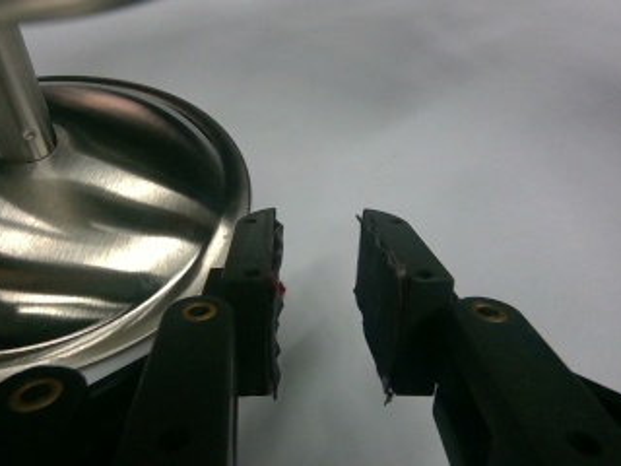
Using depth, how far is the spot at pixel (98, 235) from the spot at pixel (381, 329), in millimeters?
Somewhere around 99 mm.
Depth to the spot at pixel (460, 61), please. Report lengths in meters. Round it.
Maybe 0.28 m.
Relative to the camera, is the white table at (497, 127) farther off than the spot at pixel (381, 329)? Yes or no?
Yes.
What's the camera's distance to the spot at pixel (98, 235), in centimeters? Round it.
Around 13 cm.
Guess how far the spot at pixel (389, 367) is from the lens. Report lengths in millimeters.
80 mm or so.
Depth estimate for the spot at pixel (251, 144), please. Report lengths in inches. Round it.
Close to 7 in.
